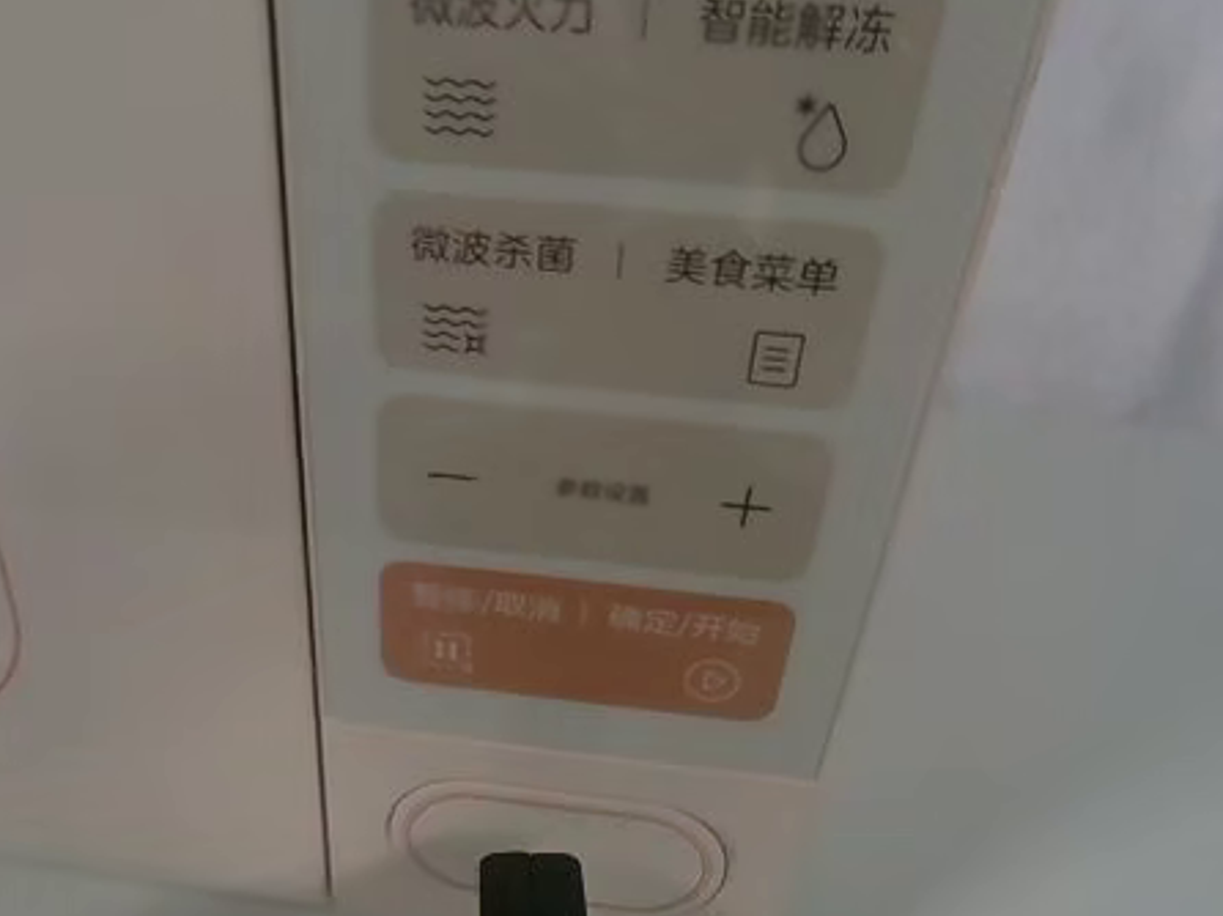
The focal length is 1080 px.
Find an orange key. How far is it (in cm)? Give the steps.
Pixel: (585, 640)
Opposite edges: (382, 618), (785, 664)
Apparent span = √((785 - 382)² + (664 - 618)²) = 406 px
Physical span ≈ 5.9 cm
Distance = focal length × physical span / apparent span = 1080 × 5.9 / 406 = 15.7 cm
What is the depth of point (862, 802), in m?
0.250
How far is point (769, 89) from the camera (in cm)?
11.3
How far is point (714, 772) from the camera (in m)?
0.170
